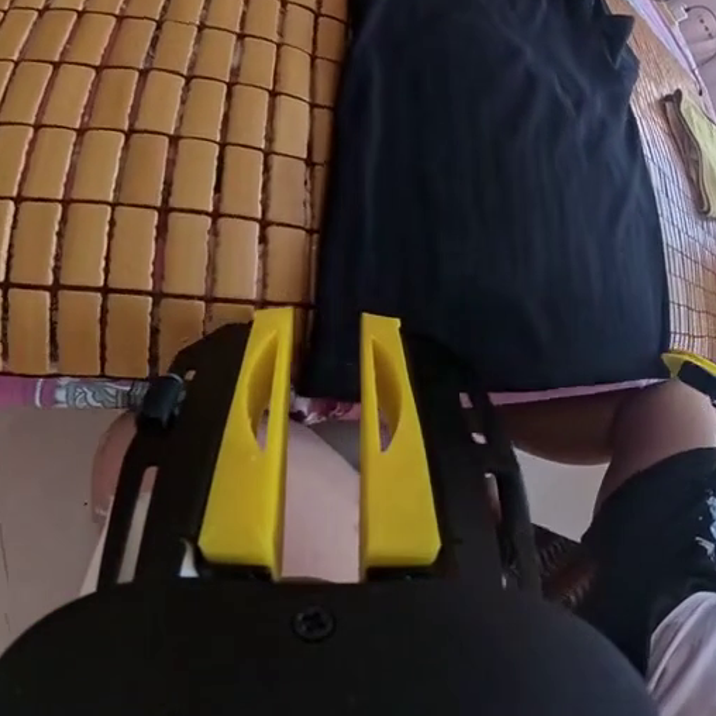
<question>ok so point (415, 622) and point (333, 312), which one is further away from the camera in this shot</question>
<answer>Point (333, 312)</answer>
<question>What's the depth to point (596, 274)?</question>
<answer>Around 345mm</answer>
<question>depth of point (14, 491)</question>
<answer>Around 534mm</answer>
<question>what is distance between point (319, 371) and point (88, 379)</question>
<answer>Around 120mm</answer>
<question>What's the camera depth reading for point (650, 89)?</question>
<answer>Around 535mm</answer>
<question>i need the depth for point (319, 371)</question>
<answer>Around 208mm</answer>
